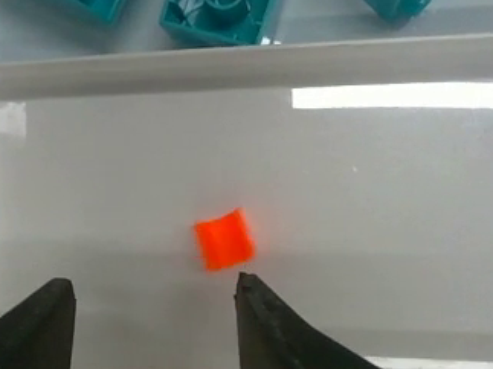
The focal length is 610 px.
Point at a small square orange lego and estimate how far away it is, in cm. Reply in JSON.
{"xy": [225, 238], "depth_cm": 19.9}
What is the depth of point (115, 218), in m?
0.211
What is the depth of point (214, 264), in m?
0.200
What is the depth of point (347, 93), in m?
0.193
